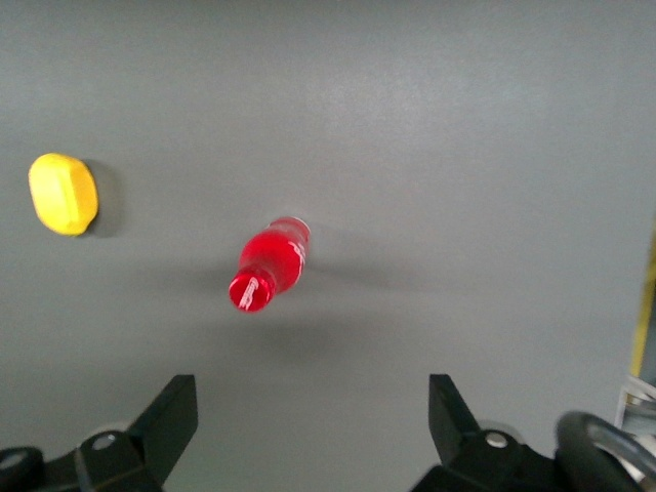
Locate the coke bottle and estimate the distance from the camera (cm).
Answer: <268, 264>, 27.7 cm
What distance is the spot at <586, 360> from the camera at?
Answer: 45.5 cm
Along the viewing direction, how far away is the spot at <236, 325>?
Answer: 44.5 cm
